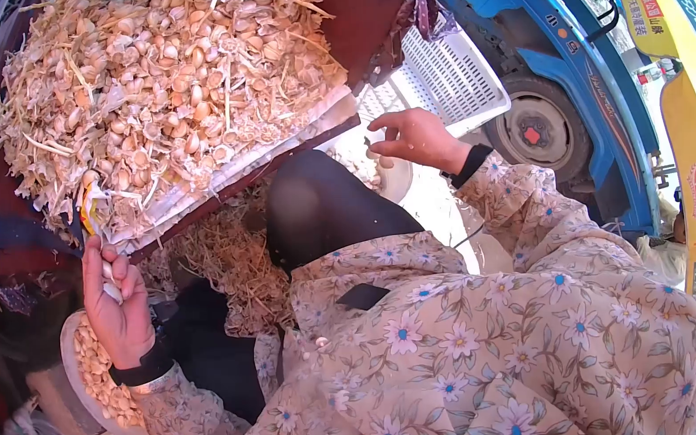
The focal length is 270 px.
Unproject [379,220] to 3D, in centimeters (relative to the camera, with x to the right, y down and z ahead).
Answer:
(4.0, 0.3, 35.1)

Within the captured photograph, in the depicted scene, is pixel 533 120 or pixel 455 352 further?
pixel 533 120

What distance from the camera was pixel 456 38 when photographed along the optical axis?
2.261 feet

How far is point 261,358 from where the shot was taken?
12.97 inches

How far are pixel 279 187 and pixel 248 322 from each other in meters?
0.389

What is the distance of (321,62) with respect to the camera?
358 millimetres

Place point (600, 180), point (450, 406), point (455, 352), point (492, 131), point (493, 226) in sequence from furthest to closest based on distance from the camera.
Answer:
point (492, 131) → point (600, 180) → point (493, 226) → point (455, 352) → point (450, 406)

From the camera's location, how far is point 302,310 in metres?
0.376

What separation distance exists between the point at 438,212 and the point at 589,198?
1130mm

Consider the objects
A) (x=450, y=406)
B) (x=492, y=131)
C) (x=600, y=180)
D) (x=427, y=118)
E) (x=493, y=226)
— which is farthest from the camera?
(x=492, y=131)

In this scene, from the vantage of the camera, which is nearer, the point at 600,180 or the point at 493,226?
the point at 493,226

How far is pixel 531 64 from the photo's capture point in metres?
0.609

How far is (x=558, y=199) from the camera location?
24.5 centimetres

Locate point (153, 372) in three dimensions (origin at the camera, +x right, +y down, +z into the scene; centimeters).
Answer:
(-18.9, 14.8, 18.0)

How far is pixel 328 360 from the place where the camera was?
20.7 cm

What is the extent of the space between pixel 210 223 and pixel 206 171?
42.2cm

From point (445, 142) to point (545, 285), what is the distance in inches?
9.45

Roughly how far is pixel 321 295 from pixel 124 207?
1.000 feet

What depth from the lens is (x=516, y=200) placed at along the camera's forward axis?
0.871ft

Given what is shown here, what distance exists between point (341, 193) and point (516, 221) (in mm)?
221

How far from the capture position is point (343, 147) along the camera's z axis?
0.713 m

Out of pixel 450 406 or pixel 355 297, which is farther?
pixel 355 297

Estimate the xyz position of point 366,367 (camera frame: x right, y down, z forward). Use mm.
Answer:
(14, 113, 184)
